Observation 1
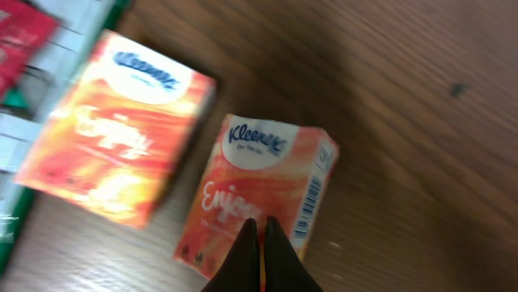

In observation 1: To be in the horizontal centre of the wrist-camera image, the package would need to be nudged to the right.
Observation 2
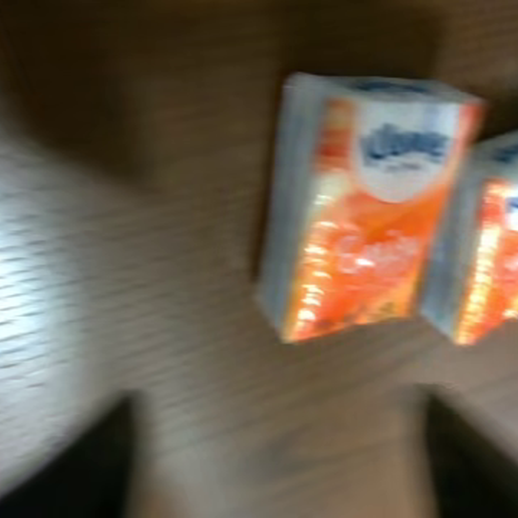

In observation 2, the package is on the right.
